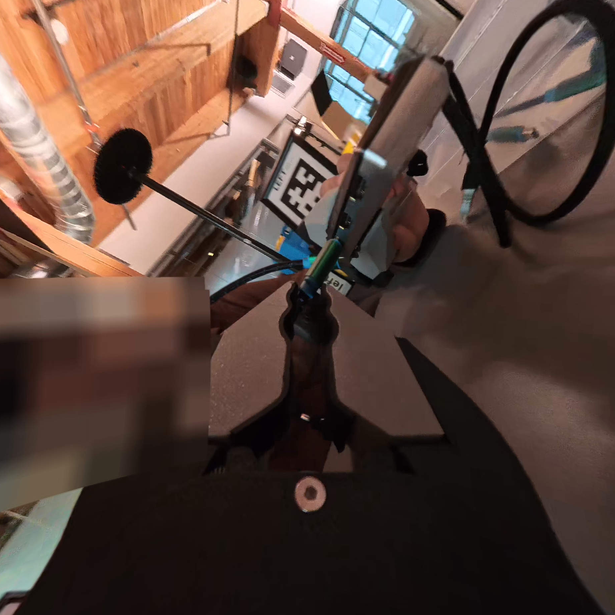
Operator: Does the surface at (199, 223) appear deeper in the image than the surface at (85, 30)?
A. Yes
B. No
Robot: A
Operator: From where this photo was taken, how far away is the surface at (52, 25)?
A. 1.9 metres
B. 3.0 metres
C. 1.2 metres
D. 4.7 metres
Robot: A
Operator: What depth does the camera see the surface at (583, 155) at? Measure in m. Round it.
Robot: 0.2 metres.
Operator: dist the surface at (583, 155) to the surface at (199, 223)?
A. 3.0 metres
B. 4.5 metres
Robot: B
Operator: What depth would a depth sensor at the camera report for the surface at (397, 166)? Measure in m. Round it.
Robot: 0.1 metres.
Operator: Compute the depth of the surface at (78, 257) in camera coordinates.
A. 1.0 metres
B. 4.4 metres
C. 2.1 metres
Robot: C
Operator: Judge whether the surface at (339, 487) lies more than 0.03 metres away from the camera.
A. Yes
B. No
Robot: A
